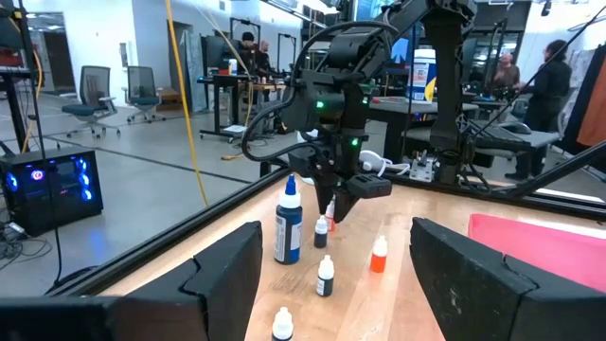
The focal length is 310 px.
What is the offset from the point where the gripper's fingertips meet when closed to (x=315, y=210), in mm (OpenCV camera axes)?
(9, 49, 454)

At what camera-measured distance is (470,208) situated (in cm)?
60.4

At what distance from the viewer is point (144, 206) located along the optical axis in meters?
2.07

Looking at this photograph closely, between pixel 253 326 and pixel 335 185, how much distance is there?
0.21m

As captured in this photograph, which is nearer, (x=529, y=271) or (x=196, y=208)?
(x=529, y=271)

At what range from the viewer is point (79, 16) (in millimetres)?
4320

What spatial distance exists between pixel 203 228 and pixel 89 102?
12.758 ft

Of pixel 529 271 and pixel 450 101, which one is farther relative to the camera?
pixel 450 101

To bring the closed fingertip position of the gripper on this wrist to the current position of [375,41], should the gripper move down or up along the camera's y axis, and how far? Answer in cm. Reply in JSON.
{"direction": "up", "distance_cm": 18.4}

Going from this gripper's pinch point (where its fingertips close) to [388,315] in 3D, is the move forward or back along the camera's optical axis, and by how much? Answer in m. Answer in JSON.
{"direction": "forward", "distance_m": 0.212}

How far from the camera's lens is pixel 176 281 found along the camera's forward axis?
0.06 meters

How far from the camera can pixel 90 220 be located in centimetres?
186.7

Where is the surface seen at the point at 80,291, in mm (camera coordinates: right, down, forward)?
(-236, 123, 318)

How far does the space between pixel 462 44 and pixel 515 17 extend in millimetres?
4103

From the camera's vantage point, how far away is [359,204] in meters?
0.60

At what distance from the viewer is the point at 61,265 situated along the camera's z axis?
1.38 m

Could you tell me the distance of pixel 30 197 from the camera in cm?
165.2

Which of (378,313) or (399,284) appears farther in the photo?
(399,284)

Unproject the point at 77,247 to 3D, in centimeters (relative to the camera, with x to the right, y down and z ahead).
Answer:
(-119.3, 38.8, 158.4)

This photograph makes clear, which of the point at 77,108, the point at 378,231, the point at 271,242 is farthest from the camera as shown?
the point at 77,108

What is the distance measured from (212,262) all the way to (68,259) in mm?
1871

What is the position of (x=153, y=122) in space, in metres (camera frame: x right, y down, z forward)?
(-2.323, -0.778, 4.669)

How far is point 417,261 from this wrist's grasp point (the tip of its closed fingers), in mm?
30

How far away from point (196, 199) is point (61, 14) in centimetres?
414.6

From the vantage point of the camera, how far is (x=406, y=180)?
714 mm

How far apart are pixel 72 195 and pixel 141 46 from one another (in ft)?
11.54

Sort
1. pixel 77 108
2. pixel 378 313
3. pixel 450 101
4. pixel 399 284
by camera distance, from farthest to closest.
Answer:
pixel 77 108
pixel 450 101
pixel 399 284
pixel 378 313
